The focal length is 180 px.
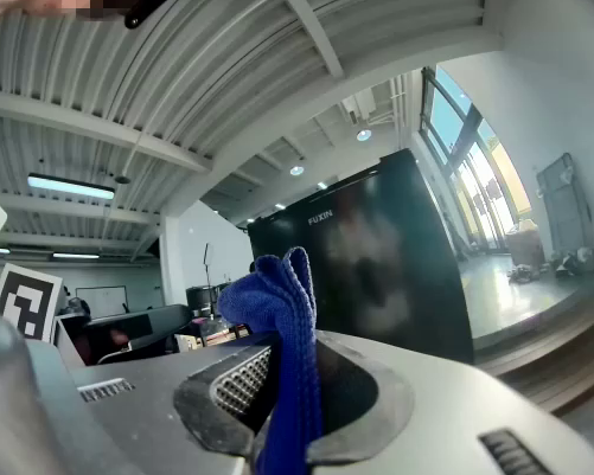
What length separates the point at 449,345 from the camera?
211 millimetres

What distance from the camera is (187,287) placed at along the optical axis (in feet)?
9.57

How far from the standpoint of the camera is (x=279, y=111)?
1.71 meters

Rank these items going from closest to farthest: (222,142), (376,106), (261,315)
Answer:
1. (261,315)
2. (222,142)
3. (376,106)

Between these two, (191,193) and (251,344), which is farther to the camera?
(191,193)

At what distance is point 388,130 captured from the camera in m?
4.90

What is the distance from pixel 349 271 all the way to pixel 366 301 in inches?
2.40

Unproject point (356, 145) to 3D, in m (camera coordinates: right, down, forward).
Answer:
(1.896, -2.986, 5.259)

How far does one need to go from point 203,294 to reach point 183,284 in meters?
0.40

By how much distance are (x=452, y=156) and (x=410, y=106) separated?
1.85 metres

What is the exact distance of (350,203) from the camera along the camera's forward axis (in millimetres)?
317

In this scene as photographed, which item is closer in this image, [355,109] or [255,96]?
[255,96]

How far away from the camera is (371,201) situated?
0.30m

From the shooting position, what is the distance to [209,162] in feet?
7.09

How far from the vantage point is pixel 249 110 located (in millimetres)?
1711

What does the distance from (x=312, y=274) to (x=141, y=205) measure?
11.499 ft

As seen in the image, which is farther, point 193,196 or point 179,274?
point 179,274

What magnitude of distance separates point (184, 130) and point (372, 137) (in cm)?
539.7

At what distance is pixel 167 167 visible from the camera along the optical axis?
2039mm

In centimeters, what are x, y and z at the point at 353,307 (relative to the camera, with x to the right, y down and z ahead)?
(10.2, 12.5, 29.9)

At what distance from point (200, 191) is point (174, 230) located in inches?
45.54

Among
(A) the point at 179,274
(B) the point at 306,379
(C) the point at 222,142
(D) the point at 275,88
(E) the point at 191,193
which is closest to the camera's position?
(B) the point at 306,379

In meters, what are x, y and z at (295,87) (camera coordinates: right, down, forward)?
(-0.015, -1.574, 1.560)
